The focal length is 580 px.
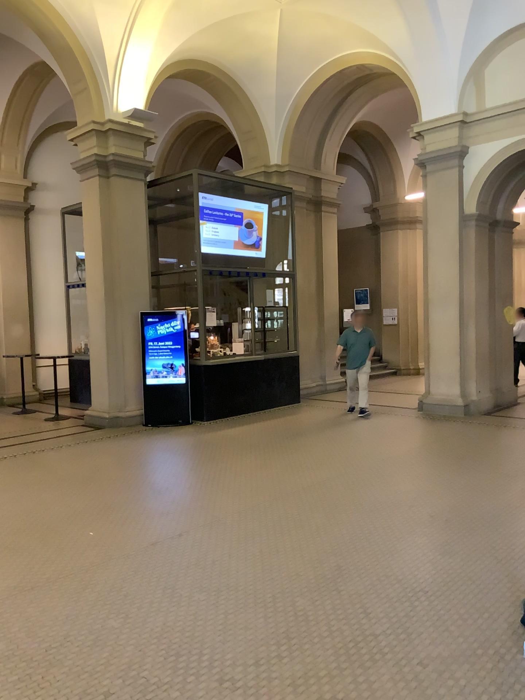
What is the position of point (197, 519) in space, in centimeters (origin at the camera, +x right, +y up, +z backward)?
(-52, -143, -471)

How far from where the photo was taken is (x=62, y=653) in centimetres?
288

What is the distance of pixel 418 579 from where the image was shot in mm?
3547

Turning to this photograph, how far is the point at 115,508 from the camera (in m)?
4.99

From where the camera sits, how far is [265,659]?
2781mm

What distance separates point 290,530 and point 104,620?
1.65 m

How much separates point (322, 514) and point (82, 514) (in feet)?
6.58

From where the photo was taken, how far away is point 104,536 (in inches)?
173

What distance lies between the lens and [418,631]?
2980 millimetres

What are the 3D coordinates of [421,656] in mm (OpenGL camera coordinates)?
(761, -1497, -2773)

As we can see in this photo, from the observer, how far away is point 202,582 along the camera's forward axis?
3.59m

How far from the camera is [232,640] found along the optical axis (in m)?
2.95

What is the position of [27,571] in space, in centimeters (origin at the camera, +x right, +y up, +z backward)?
(-153, -150, -380)

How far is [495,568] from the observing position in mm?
3664
